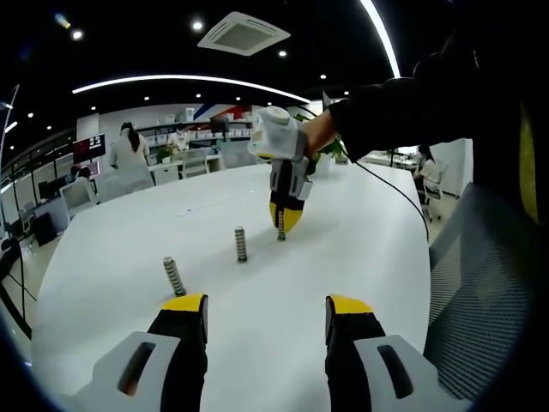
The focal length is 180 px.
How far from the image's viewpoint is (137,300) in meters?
0.178

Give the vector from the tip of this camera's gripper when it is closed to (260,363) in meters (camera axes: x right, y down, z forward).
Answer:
(-0.013, 0.078, 0.008)

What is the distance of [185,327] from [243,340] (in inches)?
4.23

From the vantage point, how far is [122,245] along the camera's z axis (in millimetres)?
305

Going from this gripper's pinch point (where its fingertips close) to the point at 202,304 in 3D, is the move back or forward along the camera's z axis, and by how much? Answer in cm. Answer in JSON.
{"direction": "back", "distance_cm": 2.2}

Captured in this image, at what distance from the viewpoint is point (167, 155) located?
9.533ft

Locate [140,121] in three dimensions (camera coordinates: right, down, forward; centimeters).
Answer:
(-374.4, -264.9, 370.7)

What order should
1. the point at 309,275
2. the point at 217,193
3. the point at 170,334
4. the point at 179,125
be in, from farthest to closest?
the point at 179,125, the point at 217,193, the point at 309,275, the point at 170,334

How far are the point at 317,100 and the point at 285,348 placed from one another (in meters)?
6.744

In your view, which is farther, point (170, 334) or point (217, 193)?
point (217, 193)

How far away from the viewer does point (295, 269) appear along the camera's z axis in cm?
25.7

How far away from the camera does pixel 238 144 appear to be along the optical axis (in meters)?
2.299

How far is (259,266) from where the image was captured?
26.6 cm

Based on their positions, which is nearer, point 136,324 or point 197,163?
point 136,324

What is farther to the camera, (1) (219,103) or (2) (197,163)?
(1) (219,103)

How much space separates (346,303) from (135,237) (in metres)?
0.447

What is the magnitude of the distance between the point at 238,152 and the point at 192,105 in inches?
166.24

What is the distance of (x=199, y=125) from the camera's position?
4.860 metres

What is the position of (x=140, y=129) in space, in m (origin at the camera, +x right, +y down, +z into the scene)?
(-3.622, -2.348, 3.672)

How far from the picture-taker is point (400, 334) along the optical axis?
12.6 cm

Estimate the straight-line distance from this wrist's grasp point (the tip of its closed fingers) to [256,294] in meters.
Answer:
0.107

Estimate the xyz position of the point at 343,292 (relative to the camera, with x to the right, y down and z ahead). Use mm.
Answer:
(94, 101, 204)

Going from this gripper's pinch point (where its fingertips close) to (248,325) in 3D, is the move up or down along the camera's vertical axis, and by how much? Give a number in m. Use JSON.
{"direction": "down", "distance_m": 0.062}

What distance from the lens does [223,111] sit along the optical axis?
5.499 m

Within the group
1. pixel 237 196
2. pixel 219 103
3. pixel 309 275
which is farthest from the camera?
pixel 219 103

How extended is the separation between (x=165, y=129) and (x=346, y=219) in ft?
18.432

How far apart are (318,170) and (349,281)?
724 mm
